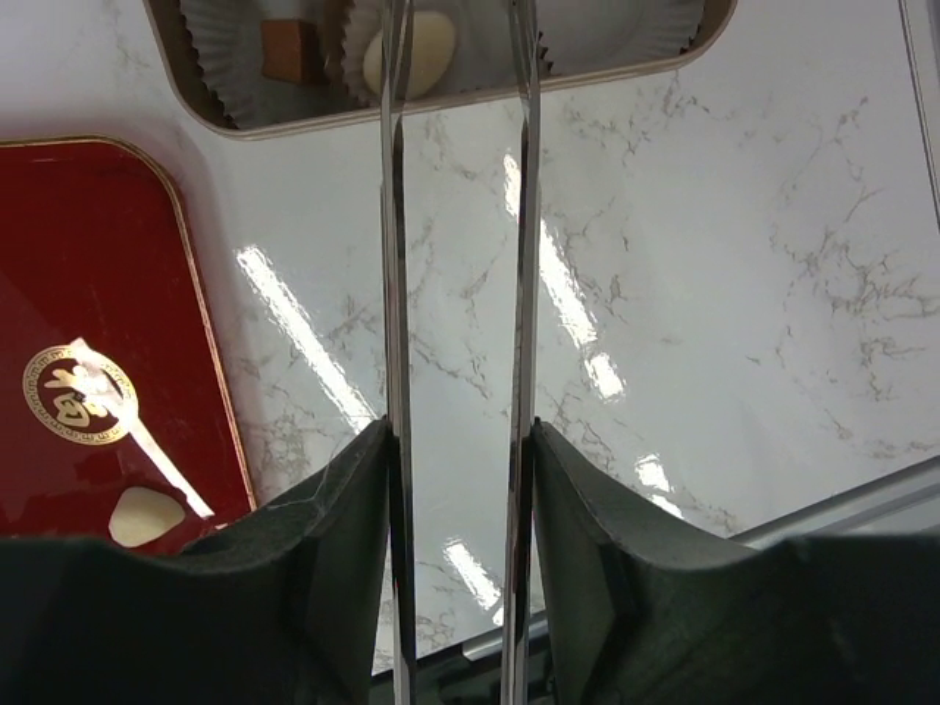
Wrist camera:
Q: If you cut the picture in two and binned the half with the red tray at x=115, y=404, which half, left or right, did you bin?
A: Left.
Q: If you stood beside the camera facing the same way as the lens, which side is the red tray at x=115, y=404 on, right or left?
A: Left.
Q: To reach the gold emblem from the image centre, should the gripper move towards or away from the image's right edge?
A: Away from.
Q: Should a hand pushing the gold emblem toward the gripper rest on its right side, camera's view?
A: No.
